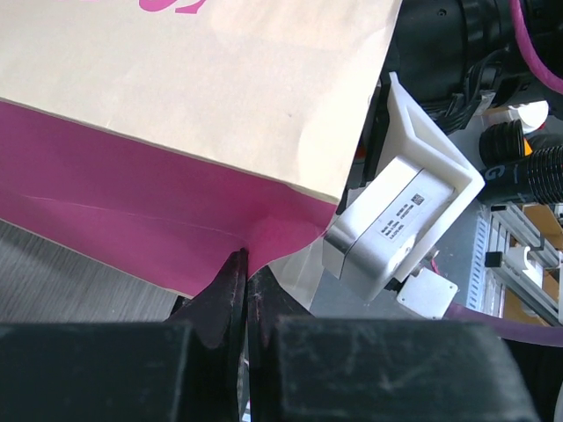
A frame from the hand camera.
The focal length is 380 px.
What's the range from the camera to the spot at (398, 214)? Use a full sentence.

The spot at (398, 214) lies at roughly 12.6 centimeters from the camera.

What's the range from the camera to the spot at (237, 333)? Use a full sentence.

The spot at (237, 333) lies at roughly 8.5 centimeters from the camera.

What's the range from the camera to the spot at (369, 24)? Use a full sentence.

The spot at (369, 24) lies at roughly 12.1 centimeters from the camera.

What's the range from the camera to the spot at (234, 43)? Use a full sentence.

The spot at (234, 43) lies at roughly 11.6 centimeters from the camera.

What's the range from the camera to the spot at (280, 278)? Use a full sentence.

The spot at (280, 278) lies at roughly 40.5 centimeters from the camera.

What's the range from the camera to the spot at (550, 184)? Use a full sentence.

The spot at (550, 184) lies at roughly 61.9 centimeters from the camera.

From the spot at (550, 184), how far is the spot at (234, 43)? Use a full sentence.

The straight-line distance between the spot at (550, 184) and the spot at (234, 43) is 66.1 centimeters.

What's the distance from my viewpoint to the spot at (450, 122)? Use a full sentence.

Seen from the camera, the spot at (450, 122) lies at a depth of 18.4 centimeters.

